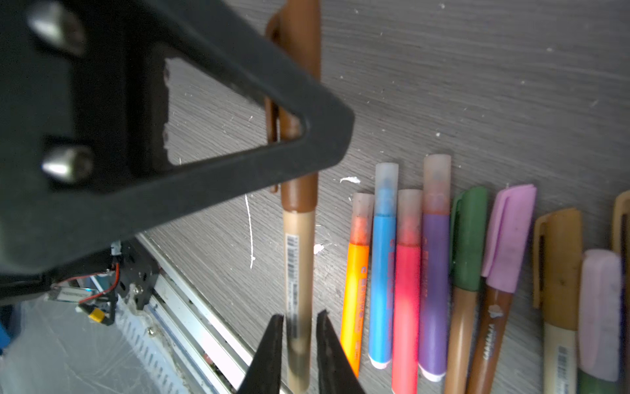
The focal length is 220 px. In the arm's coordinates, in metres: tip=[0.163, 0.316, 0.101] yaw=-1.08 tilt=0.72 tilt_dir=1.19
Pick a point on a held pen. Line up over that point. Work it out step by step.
Held pen: pixel (299, 266)
Going straight down, the gripper lands at: (299, 324)
Offset right in the picture ~ 0.007 m
Offset up in the picture ~ 0.027 m
Picture right, in the arm's axes = (cos(yaw), sin(yaw)) = (cos(-1.08), sin(-1.08)) = (0.471, -0.882)
Picture up, in the arm's axes = (-sin(yaw), cos(yaw)) = (0.882, 0.471)
Move = offset right * picture right + offset up * picture up = 0.007 * (0.471, -0.882) + 0.027 * (0.882, 0.471) = (0.027, 0.007) m
Goal = tip + move = (0.163, 0.316) + (0.027, 0.007) = (0.190, 0.323) m
Distance to move = sqrt(0.027**2 + 0.007**2) = 0.028 m
Lined up to begin with (within 0.02 m)? 0.028 >= 0.02, so no
